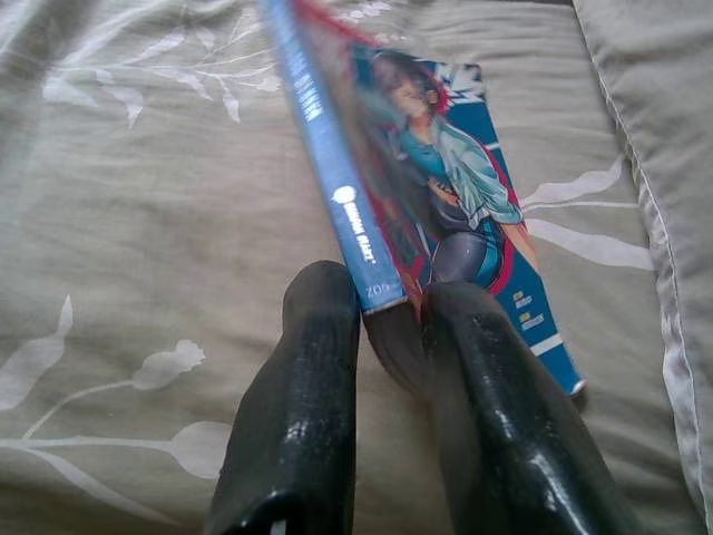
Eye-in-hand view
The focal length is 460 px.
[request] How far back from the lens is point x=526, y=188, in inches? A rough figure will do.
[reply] Roughly 9in.
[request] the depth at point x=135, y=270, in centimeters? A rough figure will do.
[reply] Roughly 20cm.
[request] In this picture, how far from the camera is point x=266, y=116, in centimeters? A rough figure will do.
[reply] Roughly 25cm.
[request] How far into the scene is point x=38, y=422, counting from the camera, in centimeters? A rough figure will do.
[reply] Roughly 17cm.
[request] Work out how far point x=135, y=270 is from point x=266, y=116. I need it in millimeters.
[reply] Roughly 111mm.
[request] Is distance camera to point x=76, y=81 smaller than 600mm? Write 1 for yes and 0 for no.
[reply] 1
